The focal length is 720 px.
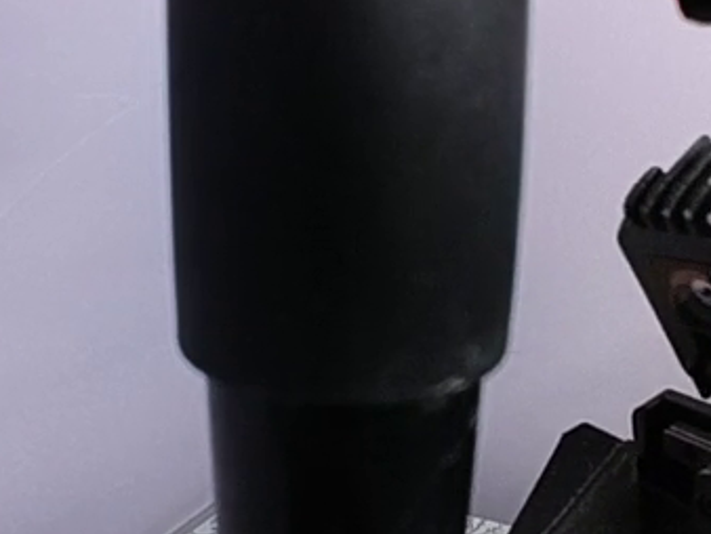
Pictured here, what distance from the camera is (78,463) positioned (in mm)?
511

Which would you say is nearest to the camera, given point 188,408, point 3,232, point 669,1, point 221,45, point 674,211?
point 221,45

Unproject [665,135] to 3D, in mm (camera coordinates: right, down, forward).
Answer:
(249, -102, 531)

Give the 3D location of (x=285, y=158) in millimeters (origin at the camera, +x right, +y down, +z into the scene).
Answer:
(-4, -6, 37)

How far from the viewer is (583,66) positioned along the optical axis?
549 mm

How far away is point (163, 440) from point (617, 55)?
0.50m

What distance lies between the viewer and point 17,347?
45.0 cm

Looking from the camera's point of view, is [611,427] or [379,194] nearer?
[379,194]

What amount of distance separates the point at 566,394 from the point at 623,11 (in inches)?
13.05

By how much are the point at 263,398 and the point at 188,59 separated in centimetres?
2.0

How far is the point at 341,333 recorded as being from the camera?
4.0 centimetres

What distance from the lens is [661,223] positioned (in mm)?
117

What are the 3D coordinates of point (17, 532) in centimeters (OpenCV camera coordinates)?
(-24.4, 19.8, 46.1)

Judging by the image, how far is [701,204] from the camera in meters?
0.11

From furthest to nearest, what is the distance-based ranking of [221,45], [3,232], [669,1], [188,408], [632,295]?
[188,408] > [632,295] > [669,1] > [3,232] > [221,45]

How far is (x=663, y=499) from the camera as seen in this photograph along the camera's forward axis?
16.8cm

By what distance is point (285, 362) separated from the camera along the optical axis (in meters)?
0.04

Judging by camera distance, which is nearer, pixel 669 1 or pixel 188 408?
pixel 669 1

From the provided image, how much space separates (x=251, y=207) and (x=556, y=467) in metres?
0.16

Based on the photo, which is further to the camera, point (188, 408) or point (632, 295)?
point (188, 408)

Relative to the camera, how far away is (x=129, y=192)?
1.723 ft

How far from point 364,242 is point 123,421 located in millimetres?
561
